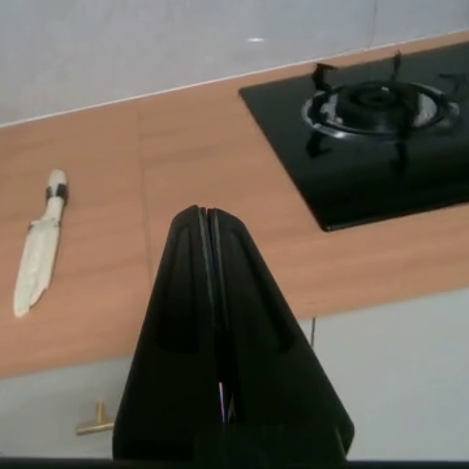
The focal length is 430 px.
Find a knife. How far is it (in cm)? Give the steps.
Location: (41, 248)
Endpoints: (25, 240), (57, 248)
Size in the image = √((57 − 25)² + (248 − 240)²) = 33 px
True size ≈ 3.9 cm
Depth = focal length × true size ÷ size in the image = 430 × 3.9 ÷ 33 = 50.8 cm
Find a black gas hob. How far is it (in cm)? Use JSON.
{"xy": [413, 117], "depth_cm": 55.1}
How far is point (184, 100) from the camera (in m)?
0.752
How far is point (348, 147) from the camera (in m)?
0.536
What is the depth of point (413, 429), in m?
0.587
